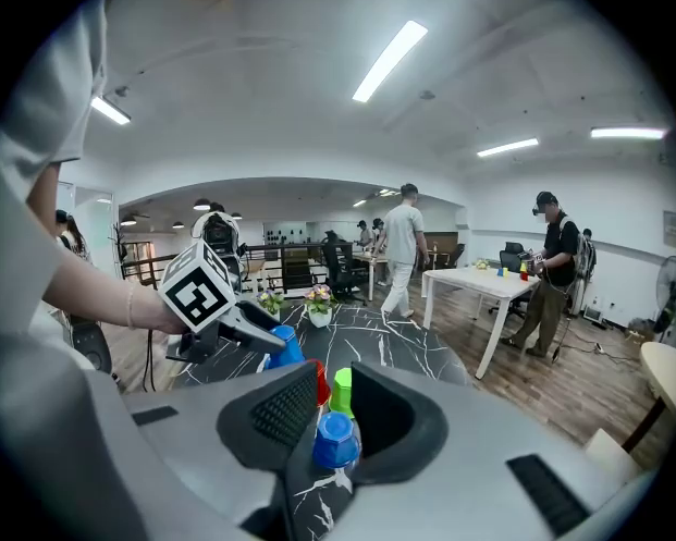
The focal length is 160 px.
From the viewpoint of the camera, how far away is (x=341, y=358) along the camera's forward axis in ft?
1.36

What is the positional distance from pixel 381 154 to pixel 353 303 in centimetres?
288.6

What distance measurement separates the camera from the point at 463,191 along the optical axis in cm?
367.0

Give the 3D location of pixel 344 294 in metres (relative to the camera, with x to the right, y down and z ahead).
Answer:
(0.106, 0.389, 2.637)

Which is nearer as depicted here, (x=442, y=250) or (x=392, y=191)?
(x=392, y=191)

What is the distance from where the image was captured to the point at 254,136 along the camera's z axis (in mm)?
2070

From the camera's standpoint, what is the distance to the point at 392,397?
0.06m

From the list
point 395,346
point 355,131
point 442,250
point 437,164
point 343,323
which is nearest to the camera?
point 395,346

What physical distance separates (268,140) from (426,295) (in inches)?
123.17

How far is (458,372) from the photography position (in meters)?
0.32

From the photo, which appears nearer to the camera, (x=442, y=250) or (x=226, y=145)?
(x=226, y=145)

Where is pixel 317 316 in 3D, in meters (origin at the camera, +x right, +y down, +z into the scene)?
(-0.072, 0.160, 0.560)

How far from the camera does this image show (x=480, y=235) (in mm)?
3443

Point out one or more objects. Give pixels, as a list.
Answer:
- lone blue cup (335, 439)

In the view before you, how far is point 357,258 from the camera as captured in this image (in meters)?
3.04

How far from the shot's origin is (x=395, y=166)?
3.01 meters

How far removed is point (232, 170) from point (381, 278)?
141.20 inches

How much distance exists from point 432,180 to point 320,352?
439.2cm
